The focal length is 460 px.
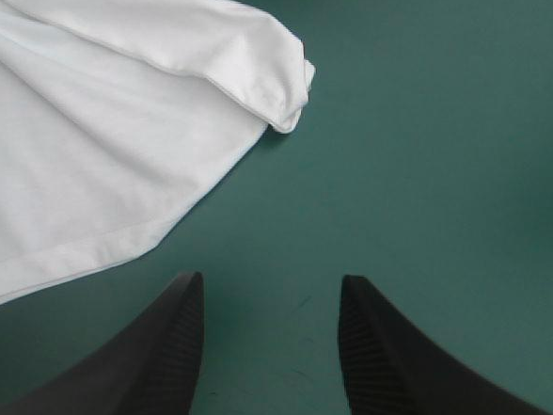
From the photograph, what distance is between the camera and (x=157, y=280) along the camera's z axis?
30.3 centimetres

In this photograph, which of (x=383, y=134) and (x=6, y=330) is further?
(x=383, y=134)

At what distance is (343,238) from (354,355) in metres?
0.227

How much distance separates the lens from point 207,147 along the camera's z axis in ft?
1.040

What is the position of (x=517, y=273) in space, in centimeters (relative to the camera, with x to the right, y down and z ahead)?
(17.7, 4.8, 35.1)

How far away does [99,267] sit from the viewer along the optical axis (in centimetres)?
29.7

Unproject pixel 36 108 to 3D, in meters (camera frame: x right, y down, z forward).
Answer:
(-0.161, -0.066, 0.308)

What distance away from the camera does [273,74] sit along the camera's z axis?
31.7cm

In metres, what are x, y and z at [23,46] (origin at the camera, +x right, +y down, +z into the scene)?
(-0.171, -0.109, 0.310)

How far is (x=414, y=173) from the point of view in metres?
0.351

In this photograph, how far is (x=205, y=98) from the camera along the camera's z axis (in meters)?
0.321

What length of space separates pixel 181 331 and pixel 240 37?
26.5 cm

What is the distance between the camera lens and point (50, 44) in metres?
0.315

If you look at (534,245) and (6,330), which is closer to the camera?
(6,330)

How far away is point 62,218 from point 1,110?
0.084 meters

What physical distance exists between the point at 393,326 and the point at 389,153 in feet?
0.891

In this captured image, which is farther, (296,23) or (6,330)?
(296,23)

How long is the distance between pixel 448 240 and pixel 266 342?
15.1 cm

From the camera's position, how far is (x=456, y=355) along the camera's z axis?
332mm

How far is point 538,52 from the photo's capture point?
394mm

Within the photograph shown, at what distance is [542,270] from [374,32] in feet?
0.727
